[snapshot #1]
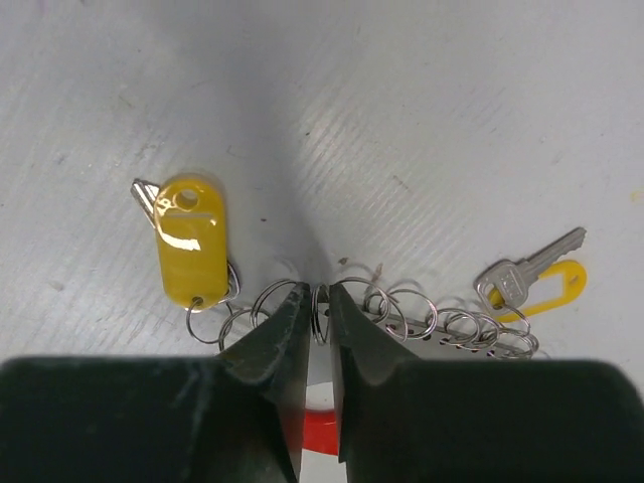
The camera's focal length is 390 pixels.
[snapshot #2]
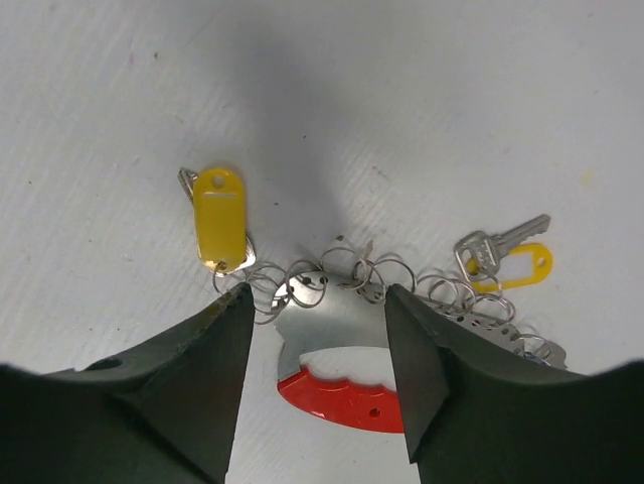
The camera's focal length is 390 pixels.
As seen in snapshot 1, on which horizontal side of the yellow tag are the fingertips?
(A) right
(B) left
A
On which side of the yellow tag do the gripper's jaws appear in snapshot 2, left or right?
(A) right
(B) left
A
